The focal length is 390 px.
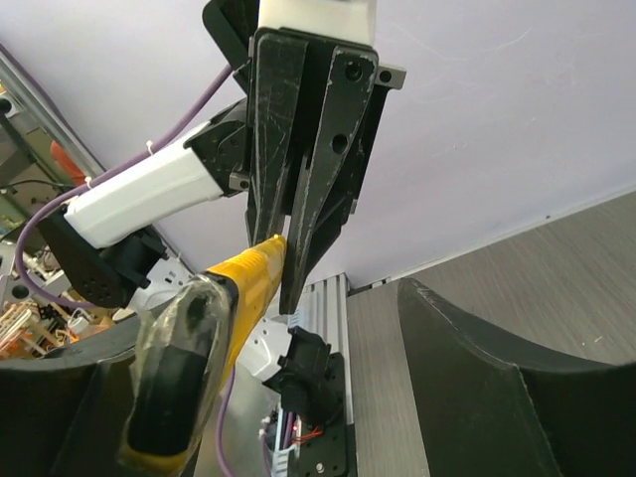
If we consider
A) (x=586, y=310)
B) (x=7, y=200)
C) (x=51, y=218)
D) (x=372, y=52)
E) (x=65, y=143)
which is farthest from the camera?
(x=7, y=200)

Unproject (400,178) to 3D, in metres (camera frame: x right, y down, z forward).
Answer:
(0.147, -0.108, 0.705)

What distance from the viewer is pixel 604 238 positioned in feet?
1.93

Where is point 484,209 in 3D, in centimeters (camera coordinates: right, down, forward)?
(31.2, -5.5, 73.3)

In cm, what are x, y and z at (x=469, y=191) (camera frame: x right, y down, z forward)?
(27.6, -8.6, 71.5)

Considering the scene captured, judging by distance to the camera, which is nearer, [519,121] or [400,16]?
[400,16]

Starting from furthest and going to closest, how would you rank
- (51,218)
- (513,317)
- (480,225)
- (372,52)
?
(480,225) → (513,317) → (51,218) → (372,52)

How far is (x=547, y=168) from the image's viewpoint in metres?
0.69

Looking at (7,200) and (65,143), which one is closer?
(65,143)

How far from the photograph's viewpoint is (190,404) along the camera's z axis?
0.07 m

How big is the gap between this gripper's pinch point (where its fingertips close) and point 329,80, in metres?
0.10

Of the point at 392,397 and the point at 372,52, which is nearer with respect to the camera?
the point at 372,52

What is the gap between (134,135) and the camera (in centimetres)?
65.5

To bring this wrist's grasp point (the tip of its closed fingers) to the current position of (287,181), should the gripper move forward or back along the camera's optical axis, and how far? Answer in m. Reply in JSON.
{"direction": "forward", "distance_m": 0.040}

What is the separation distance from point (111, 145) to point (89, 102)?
0.07 m

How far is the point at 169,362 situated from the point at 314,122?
0.15 m

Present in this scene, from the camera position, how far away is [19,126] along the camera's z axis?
0.60m

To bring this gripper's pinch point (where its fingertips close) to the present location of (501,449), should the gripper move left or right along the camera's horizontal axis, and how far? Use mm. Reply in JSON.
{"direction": "right", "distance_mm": 35}

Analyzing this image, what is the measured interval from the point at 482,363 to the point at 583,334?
529mm

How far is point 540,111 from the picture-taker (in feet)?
2.08

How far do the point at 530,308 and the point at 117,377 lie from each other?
1.969ft

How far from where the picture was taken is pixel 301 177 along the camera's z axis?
18.5 centimetres

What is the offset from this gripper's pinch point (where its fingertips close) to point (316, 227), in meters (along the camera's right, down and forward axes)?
(0.001, -0.023, 0.039)

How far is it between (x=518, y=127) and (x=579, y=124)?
10.1cm

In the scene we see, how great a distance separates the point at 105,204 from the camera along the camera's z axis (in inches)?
14.40

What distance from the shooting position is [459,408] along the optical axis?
3.35 inches

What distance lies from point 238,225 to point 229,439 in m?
0.38
